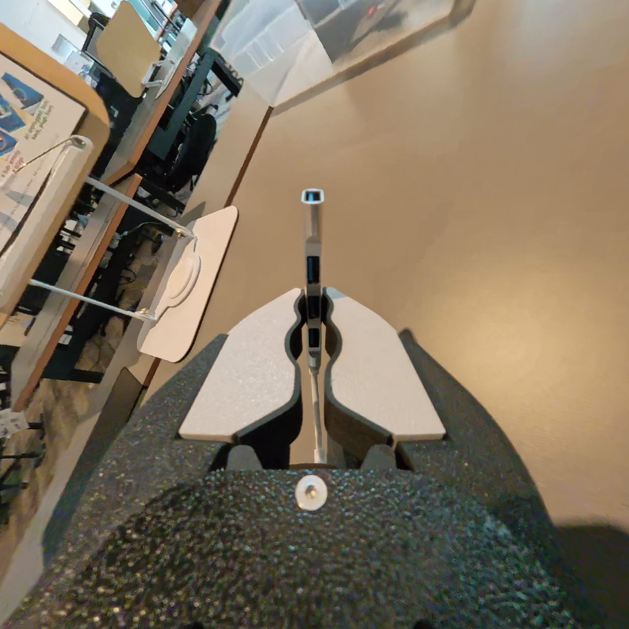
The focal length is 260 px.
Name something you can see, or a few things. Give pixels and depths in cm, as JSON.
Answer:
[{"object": "slim silver USB hub", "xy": [313, 269], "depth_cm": 10.6}, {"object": "beige table", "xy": [459, 238], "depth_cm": 16.8}]

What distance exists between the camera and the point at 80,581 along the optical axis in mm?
39

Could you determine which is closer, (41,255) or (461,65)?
(461,65)

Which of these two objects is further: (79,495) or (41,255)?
(79,495)

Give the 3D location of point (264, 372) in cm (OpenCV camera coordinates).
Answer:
(-1.5, 1.7, 7.9)

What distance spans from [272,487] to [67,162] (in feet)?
1.367

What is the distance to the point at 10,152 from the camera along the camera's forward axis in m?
0.283

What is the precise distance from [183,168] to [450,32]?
2.051 meters

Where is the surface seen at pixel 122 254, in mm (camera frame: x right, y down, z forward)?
(-1006, -315, 1381)

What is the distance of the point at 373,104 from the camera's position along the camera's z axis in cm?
26.8

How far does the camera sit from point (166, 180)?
6.263 ft

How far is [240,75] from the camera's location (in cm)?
37.3

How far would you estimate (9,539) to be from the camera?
2.578m

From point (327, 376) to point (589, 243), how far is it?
0.150 m

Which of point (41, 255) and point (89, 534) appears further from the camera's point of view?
point (41, 255)

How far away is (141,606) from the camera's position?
0.037m

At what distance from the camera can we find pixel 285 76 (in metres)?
0.357

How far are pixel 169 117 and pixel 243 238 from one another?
1.663 meters
